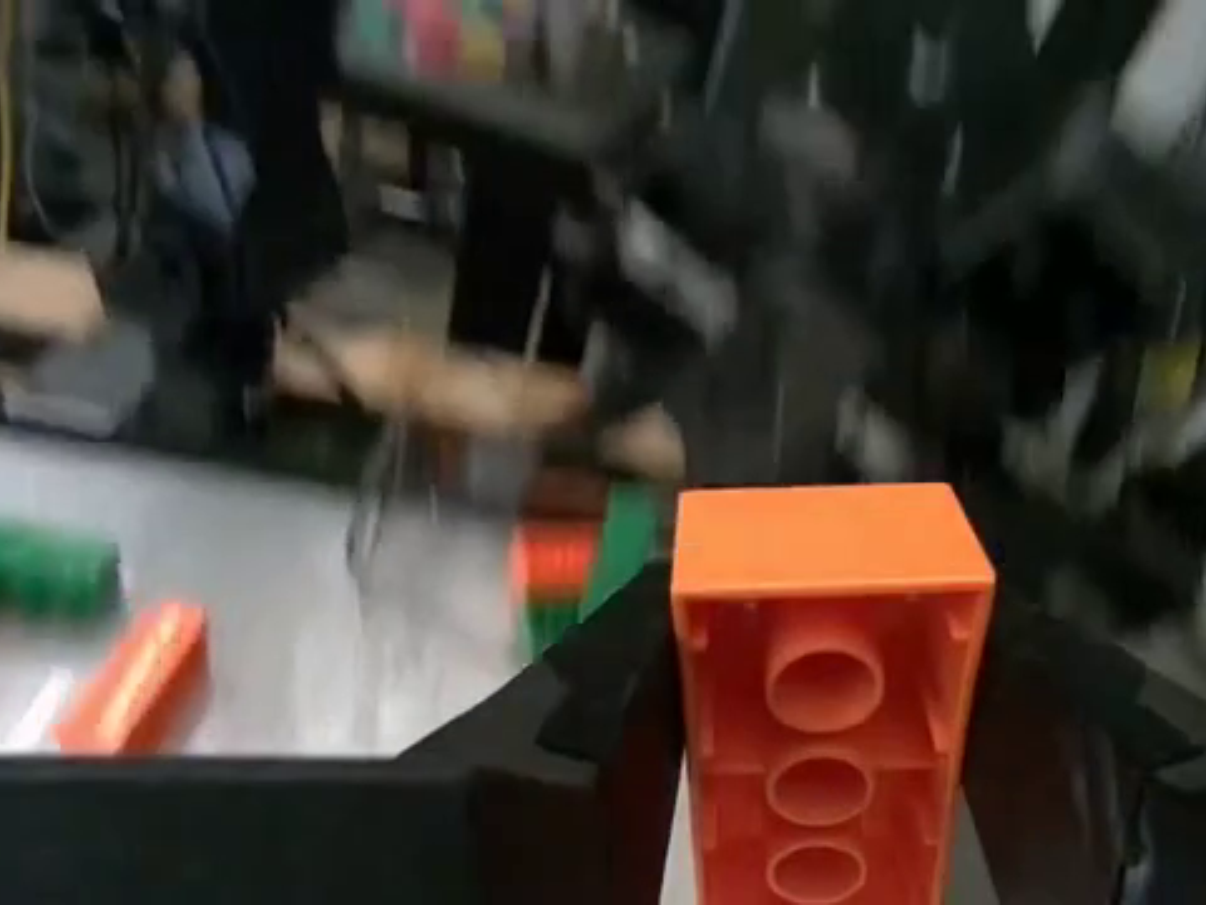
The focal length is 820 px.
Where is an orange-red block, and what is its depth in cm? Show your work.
Location: (835, 576)
Edge pixels: (684, 695), (971, 695)
Size in the image = 971 - 684 = 287 px
Real size ≈ 2.9 cm
Depth = focal length × real size / size in the image = 820 × 2.9 / 287 = 8.3 cm
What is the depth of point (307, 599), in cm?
39.4
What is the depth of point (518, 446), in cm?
52.8
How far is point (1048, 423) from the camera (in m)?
0.204
